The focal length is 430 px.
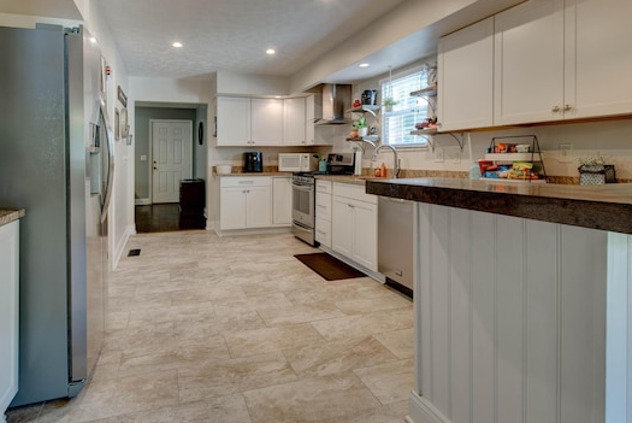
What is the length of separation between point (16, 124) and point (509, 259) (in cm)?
206

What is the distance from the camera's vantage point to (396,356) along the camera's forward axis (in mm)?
2510

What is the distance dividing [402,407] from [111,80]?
3.94 m

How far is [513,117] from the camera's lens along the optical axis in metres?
2.79

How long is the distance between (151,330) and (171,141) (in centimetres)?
827

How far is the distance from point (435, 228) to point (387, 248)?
2.18 metres

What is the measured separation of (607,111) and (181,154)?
9.63 metres

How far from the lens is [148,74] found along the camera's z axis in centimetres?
642

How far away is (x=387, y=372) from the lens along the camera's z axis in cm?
231

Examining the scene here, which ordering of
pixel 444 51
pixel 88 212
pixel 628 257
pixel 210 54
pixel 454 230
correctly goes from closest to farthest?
pixel 628 257, pixel 454 230, pixel 88 212, pixel 444 51, pixel 210 54

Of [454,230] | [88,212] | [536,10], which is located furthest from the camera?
[536,10]

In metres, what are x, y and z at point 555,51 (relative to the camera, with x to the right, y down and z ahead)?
(1.38, -0.93, 2.47)

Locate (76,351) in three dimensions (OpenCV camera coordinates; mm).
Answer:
(-1129, 657, 2036)

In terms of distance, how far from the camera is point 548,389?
1.23 m

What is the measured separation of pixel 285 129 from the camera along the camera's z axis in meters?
6.74

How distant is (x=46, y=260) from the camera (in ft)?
6.45

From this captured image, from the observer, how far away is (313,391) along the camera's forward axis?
84.1 inches

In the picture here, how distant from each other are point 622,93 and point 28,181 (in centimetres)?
285

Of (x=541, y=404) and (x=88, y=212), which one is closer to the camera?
(x=541, y=404)

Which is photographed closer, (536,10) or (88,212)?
(88,212)

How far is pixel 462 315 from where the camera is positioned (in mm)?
1561

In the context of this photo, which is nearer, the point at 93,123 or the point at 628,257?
the point at 628,257

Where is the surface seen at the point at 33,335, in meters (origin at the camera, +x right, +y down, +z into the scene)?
(-1.28, 0.56, 1.96)
